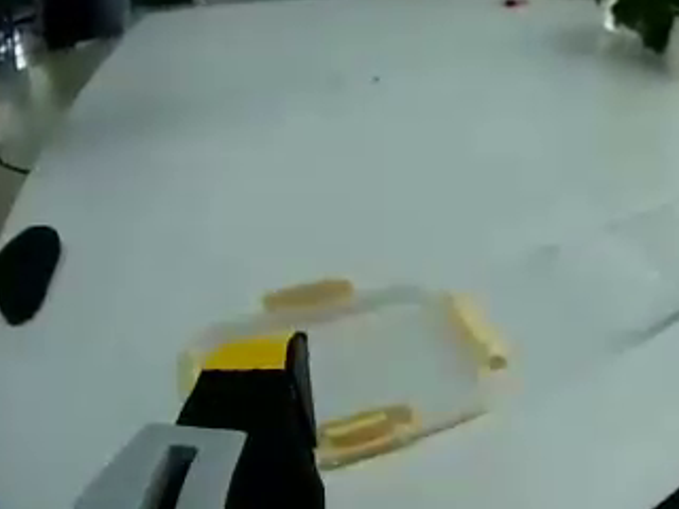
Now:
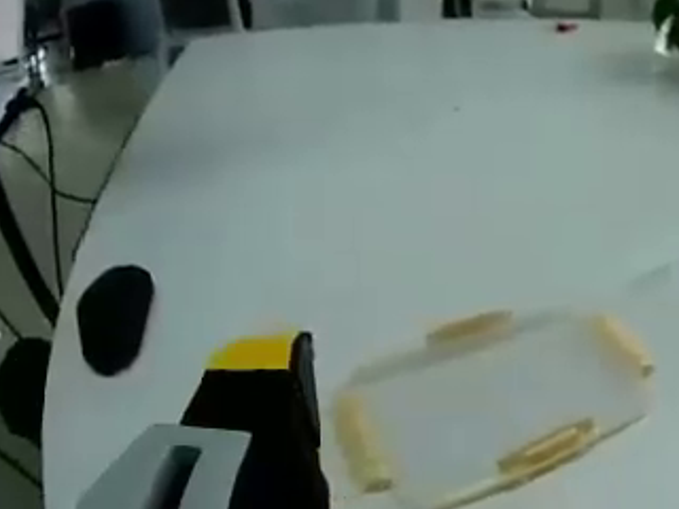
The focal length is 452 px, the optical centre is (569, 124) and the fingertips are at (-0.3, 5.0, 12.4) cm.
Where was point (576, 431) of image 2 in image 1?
[386, 418]
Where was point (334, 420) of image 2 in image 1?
[179, 376]
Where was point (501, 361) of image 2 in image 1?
[340, 333]
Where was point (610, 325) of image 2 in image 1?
[458, 308]
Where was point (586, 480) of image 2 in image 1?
[421, 469]
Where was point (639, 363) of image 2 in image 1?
[487, 353]
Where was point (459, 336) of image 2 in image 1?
[298, 303]
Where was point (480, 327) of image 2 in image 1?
[321, 296]
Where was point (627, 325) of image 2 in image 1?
[480, 309]
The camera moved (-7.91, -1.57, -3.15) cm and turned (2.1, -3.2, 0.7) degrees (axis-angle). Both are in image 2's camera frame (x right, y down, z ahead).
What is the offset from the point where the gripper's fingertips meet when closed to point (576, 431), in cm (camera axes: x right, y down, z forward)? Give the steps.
Same point in image 1: (386, 418)
Lens distortion: too large to triangulate
Depth by eye ≈ 20.1 cm
Right of the camera ≈ 0.3 cm
Down from the camera ≈ 16.4 cm
From the fingertips = (right, down, depth) - fingertips = (0.3, 16.4, 20.1) - (-0.3, 5.0, 12.4) = (0.6, 11.4, 7.7) cm
Between the fingers? no
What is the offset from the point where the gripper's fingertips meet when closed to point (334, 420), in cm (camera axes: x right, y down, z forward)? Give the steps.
Same point in image 1: (179, 376)
Lens distortion: too large to triangulate
Depth by eye ≈ 19.6 cm
Right of the camera ≈ -13.9 cm
Down from the camera ≈ 17.5 cm
From the fingertips = (right, down, depth) - fingertips = (-13.9, 17.5, 19.6) - (-0.3, 5.0, 12.4) = (-13.6, 12.5, 7.2) cm
Between the fingers? no
